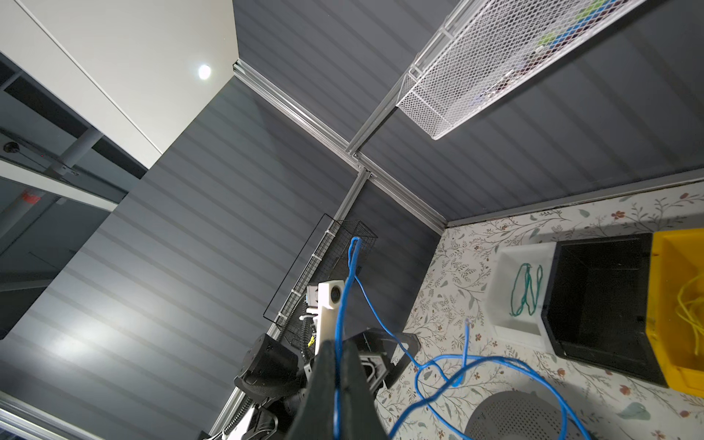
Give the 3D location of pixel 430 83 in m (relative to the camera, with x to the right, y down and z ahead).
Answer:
(0.154, -0.208, 0.416)

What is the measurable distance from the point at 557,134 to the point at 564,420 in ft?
1.525

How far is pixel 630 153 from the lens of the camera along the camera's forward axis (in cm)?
46.0

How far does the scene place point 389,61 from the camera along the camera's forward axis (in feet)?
1.842

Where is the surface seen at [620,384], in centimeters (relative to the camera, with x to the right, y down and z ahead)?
(40.3, 22.7, 35.3)

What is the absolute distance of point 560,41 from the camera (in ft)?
0.960

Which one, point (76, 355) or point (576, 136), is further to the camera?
point (76, 355)

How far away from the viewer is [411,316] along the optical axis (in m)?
0.836

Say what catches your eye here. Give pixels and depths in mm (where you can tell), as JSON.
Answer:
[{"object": "wire", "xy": [354, 259]}, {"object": "white bin", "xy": [506, 262], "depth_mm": 556}]

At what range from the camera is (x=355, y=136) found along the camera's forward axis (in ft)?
2.798

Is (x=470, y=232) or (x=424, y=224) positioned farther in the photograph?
(x=424, y=224)

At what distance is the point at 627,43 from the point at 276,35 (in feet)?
2.297

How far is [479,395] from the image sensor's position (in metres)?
0.510

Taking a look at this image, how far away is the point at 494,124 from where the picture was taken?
554 mm

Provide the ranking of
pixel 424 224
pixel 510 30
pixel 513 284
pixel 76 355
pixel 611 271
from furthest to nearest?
pixel 424 224, pixel 76 355, pixel 513 284, pixel 611 271, pixel 510 30

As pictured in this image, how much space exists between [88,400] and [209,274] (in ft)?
1.262

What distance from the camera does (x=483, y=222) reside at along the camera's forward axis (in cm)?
79.1

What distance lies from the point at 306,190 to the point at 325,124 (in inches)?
9.31
